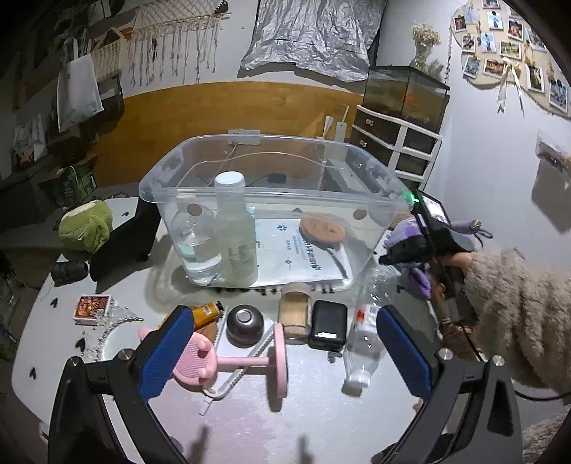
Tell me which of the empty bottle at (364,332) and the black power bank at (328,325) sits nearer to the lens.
The empty bottle sits closer.

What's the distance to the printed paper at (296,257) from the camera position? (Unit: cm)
Its depth is about 33.2 centimeters.

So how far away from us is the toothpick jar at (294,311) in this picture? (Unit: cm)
Somewhere near 31.8 centimeters.

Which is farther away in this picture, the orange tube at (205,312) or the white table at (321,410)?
It would be the orange tube.

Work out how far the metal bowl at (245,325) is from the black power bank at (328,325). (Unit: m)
approx 0.127 meters

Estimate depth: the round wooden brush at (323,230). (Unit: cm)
The depth is 29.0 centimeters.

